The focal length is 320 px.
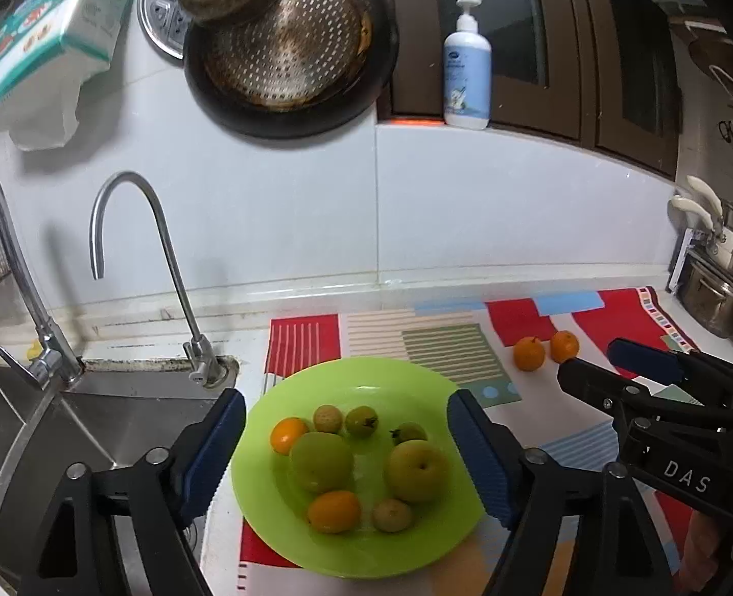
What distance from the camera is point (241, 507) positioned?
7.12 inches

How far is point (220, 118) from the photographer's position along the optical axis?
270mm

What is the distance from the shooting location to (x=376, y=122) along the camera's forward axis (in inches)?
13.19

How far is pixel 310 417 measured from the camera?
0.901 ft

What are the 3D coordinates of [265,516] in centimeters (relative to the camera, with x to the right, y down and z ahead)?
(-7.2, 15.9, 18.0)

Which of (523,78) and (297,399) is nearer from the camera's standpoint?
(297,399)

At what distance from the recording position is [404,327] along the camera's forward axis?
1.305 feet

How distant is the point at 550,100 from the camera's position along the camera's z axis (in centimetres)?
36.6

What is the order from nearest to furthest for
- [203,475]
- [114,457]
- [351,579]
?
[203,475], [351,579], [114,457]

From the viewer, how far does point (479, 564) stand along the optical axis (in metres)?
0.15

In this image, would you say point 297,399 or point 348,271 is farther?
point 348,271

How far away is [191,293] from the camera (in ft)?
1.27

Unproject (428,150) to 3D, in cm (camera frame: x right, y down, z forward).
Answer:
(7.5, -17.4, 33.7)

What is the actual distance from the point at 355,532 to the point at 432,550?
5.7cm

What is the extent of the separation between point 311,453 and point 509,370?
9.68 inches

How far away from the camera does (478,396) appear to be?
0.30m

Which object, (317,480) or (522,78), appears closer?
(317,480)

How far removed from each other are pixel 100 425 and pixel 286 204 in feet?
1.22

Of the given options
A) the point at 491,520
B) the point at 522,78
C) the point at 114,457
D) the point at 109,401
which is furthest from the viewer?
the point at 522,78

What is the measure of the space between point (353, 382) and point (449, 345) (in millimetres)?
135

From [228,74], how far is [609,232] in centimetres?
60.1

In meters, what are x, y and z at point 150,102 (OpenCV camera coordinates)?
(-0.247, -0.235, 0.250)

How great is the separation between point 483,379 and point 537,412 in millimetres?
73
